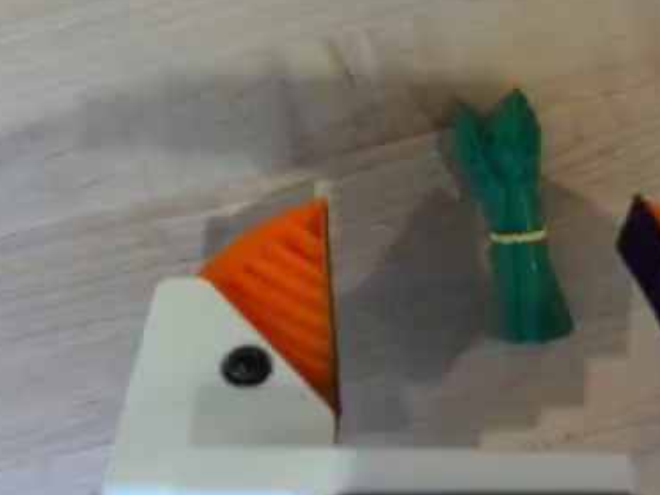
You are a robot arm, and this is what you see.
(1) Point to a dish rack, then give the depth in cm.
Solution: I can't tell, because I don't see any dish rack.
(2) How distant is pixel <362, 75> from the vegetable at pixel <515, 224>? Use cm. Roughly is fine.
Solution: Around 7 cm, point to point.
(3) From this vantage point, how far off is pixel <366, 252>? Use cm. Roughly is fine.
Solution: About 22 cm from the camera.
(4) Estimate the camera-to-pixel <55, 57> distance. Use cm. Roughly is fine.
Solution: Approximately 18 cm.
